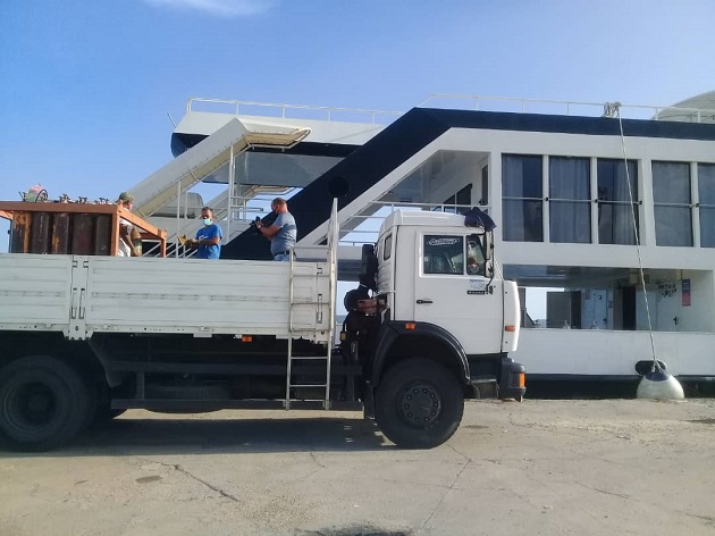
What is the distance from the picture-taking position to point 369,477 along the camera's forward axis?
20.9ft

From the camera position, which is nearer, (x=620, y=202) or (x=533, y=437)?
(x=533, y=437)

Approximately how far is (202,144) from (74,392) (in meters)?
7.08

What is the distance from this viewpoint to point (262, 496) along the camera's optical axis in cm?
568

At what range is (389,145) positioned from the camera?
1380 centimetres

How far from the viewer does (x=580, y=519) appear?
5.14 meters

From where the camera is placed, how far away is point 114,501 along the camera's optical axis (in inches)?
216

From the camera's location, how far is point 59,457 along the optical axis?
23.4 ft

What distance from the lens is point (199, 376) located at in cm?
775

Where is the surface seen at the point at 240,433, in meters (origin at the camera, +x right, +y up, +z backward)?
(-1.69, -2.38, -8.72)

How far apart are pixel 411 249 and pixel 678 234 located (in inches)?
393

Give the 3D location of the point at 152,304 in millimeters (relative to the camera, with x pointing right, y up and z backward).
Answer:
(-2469, -445, -7297)

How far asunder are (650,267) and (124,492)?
12.7m

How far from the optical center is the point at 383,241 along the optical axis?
28.1ft

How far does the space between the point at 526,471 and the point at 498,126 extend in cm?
948

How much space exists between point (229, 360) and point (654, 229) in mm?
11352

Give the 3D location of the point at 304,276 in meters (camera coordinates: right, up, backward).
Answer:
(-0.65, -0.11, -7.51)

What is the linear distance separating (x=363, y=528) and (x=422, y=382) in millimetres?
2974

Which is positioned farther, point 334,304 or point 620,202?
point 620,202

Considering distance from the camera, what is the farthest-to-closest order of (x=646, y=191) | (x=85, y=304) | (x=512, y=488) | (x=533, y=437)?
(x=646, y=191)
(x=533, y=437)
(x=85, y=304)
(x=512, y=488)

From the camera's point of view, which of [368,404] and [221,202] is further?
[221,202]

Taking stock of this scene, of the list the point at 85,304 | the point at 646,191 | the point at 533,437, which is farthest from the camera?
the point at 646,191

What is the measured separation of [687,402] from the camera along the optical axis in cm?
1214
